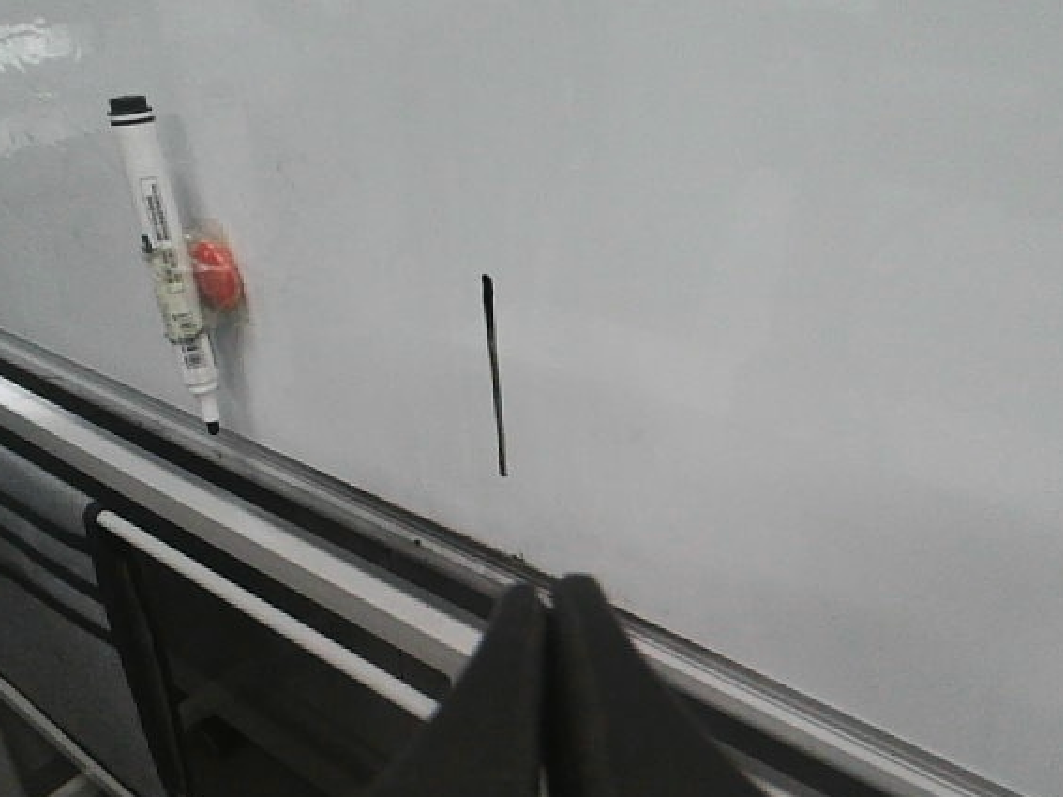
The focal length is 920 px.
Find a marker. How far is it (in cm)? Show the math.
Position in the image: (164, 248)
Edges: (126, 97), (209, 431)
Size in the image = √((209 − 126)² + (431 − 97)²) = 344 px
Physical size ≈ 13.5 cm
Depth = focal length × physical size ÷ size in the image = 920 × 13.5 ÷ 344 = 36.1 cm
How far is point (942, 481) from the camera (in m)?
0.223
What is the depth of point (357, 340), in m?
0.336
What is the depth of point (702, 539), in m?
0.275
